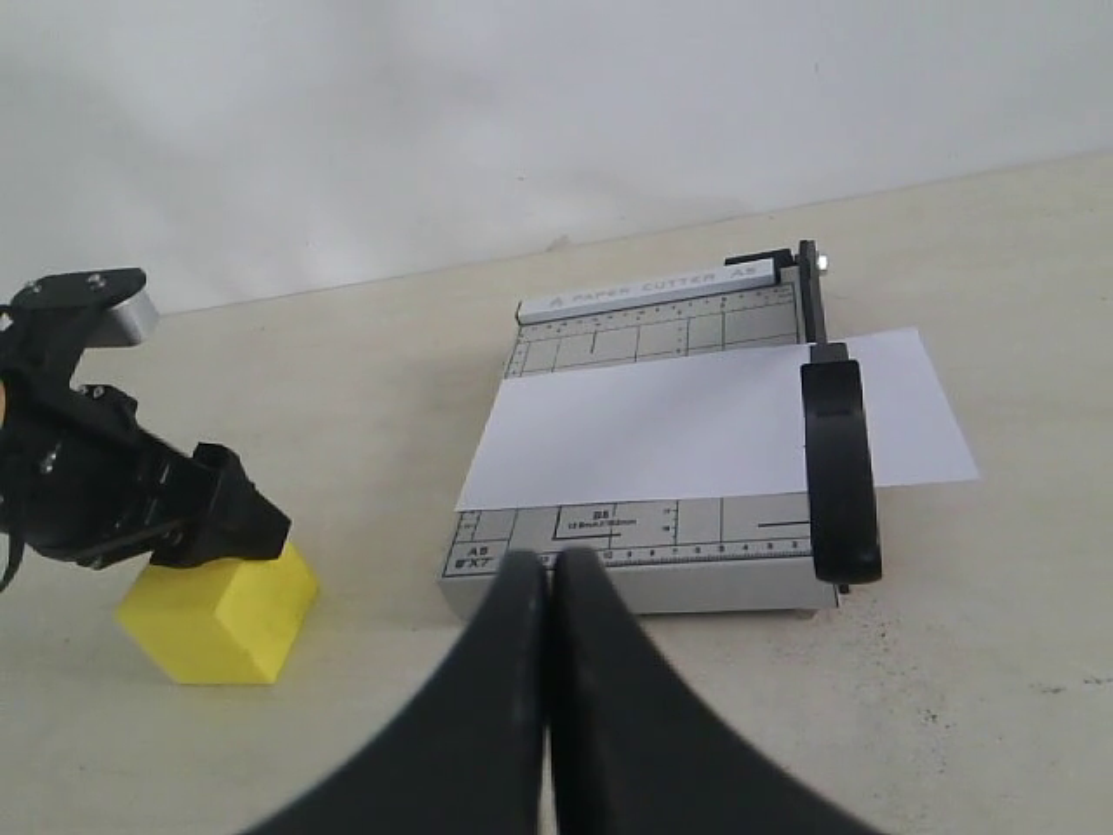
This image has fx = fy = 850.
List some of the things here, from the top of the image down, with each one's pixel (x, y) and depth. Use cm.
1. white paper sheet: [727, 423], 42.4 cm
2. paper cutter: [750, 552], 36.1 cm

